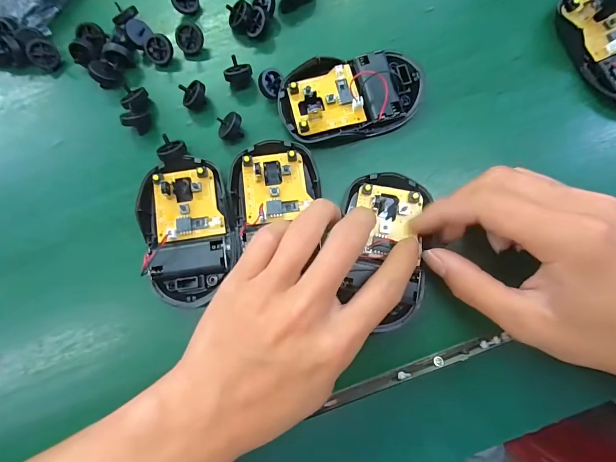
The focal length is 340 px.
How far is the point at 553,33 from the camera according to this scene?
24.8cm

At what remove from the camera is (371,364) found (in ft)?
0.723

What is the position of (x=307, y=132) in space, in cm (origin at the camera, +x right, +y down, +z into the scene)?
(-0.1, -6.7, 23.0)

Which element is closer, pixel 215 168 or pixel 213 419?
pixel 213 419

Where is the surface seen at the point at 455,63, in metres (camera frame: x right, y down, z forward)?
(0.106, -0.121, 0.250)

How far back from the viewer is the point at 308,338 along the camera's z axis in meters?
0.159

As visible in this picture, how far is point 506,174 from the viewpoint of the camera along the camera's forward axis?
0.189 meters

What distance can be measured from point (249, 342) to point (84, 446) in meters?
0.094

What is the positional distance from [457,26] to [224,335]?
0.267m

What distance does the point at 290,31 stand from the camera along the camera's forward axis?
25.5 centimetres

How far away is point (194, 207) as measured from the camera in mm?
222

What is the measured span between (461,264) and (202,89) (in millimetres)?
199

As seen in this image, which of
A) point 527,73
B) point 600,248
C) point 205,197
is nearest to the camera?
point 600,248

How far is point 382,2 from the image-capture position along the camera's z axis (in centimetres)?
25.7

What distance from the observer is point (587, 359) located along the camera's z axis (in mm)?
170

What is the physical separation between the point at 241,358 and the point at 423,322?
12.8 cm

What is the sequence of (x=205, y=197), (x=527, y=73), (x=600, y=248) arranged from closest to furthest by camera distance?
(x=600, y=248), (x=205, y=197), (x=527, y=73)

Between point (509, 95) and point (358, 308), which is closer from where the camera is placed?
point (358, 308)

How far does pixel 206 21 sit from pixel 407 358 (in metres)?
0.280

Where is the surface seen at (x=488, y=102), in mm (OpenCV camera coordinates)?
(126, -90, 244)

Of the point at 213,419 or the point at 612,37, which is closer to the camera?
the point at 213,419

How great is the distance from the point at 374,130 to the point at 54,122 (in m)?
0.235

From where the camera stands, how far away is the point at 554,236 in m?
0.160
